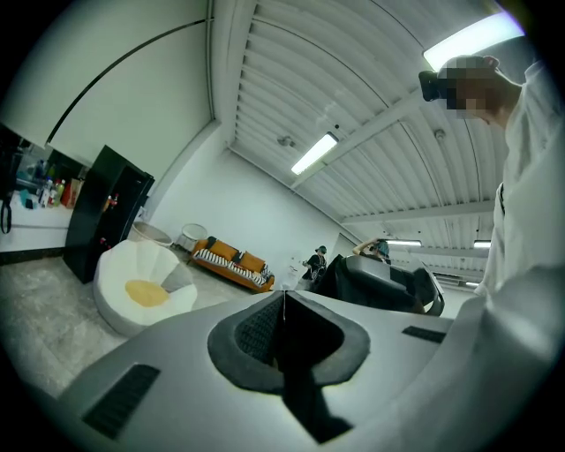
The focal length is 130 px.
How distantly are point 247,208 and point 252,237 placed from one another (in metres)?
0.73

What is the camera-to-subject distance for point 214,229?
114.50 inches

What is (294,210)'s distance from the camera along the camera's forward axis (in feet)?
11.94

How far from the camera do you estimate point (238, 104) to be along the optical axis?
6.097 feet

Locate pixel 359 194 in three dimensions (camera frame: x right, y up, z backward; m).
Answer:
(1.645, 0.661, -2.642)

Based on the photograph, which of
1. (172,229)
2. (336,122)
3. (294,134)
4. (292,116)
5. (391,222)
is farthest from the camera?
(391,222)

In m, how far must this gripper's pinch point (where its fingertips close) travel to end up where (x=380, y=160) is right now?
2.39

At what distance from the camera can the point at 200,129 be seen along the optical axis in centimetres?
188.6

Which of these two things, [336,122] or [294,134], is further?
[294,134]

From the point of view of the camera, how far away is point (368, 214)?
3105mm

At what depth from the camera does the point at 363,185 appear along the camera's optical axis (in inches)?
93.31

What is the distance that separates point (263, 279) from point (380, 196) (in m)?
2.98

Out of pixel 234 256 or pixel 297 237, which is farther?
pixel 297 237

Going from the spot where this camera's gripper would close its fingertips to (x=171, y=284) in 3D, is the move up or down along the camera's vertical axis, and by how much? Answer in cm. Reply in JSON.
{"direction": "down", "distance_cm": 52.3}

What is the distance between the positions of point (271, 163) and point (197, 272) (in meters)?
2.97

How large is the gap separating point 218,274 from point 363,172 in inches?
135.11

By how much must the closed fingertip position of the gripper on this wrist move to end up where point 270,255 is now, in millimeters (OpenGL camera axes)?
(-347, -723, -3210)

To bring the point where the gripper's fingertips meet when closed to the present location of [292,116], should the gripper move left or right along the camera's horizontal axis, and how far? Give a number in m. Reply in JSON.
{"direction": "right", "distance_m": 0.127}

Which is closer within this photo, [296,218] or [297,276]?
[297,276]

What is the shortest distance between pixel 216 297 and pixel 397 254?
581.1cm

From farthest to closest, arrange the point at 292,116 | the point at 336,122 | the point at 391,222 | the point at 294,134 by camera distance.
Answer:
the point at 391,222
the point at 294,134
the point at 292,116
the point at 336,122

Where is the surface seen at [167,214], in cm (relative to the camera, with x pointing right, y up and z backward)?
(-221.4, 19.1, -206.2)

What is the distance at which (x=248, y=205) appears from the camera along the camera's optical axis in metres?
3.23

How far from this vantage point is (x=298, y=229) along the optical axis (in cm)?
364.5

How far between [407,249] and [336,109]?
4.31m

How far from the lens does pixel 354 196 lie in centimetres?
281.5

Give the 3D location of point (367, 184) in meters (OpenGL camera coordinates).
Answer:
(1.608, 0.789, -2.267)
